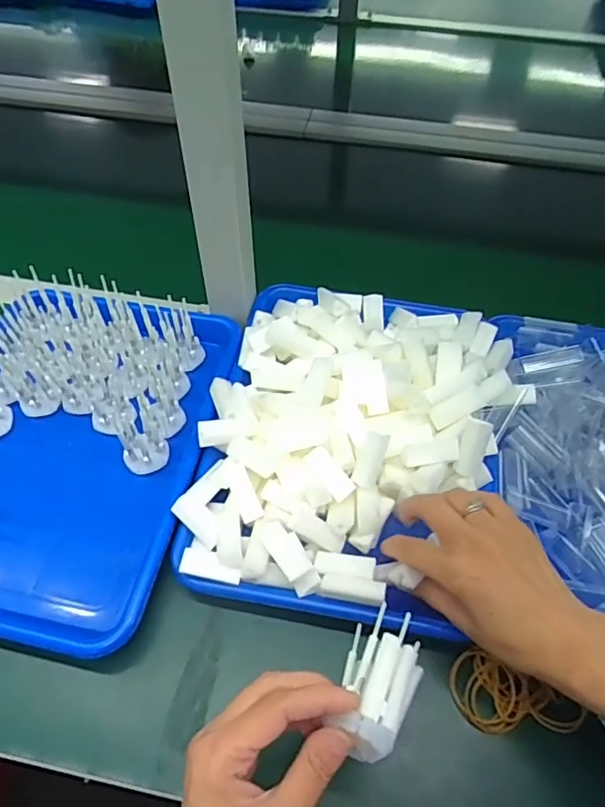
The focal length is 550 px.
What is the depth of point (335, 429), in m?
0.435
